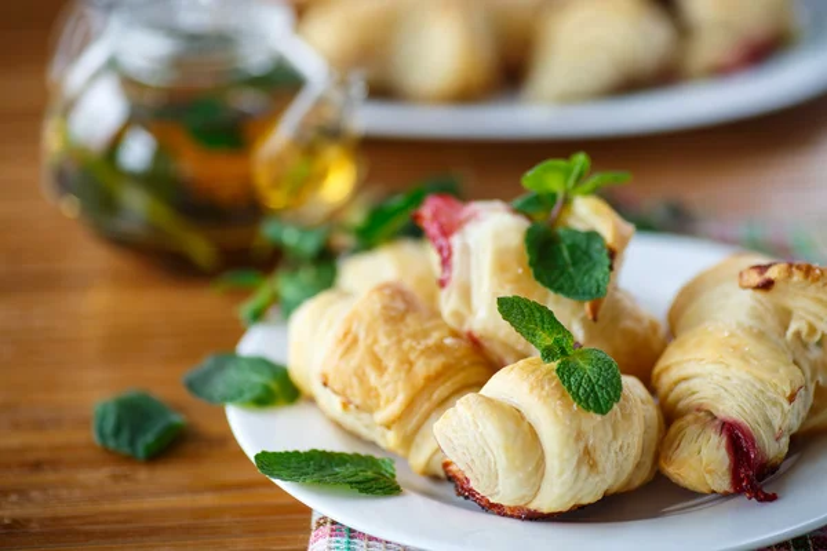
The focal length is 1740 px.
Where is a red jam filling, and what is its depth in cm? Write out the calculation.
Pixel: (441, 226)
Endpoints: (440, 194), (444, 287)
Span in the image = √((444 - 440)² + (287 - 194)²) = 93 px
True span ≈ 2.9 cm
Distance = focal length · true span / span in the image = 1740 · 2.9 / 93 = 54.3 cm
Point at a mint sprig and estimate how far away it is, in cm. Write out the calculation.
Pixel: (565, 245)
Endpoints: (557, 159), (574, 299)
Span in the image = √((574 - 557)² + (299 - 159)²) = 141 px
True span ≈ 4.3 cm
Distance = focal length · true span / span in the image = 1740 · 4.3 / 141 = 53.1 cm
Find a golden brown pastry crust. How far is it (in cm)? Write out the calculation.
Pixel: (545, 444)
Endpoints: (440, 444), (658, 441)
Span in the image = √((658 - 440)² + (444 - 441)²) = 218 px
True span ≈ 6.1 cm
Distance = focal length · true span / span in the image = 1740 · 6.1 / 218 = 48.7 cm
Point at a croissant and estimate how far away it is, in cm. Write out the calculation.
Pixel: (507, 273)
Endpoints: (416, 218), (665, 342)
Span in the image = √((665 - 416)² + (342 - 218)²) = 278 px
True span ≈ 8.6 cm
Distance = focal length · true span / span in the image = 1740 · 8.6 / 278 = 53.8 cm
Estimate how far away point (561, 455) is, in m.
0.48
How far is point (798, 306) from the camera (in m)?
0.52
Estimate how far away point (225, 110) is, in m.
0.72
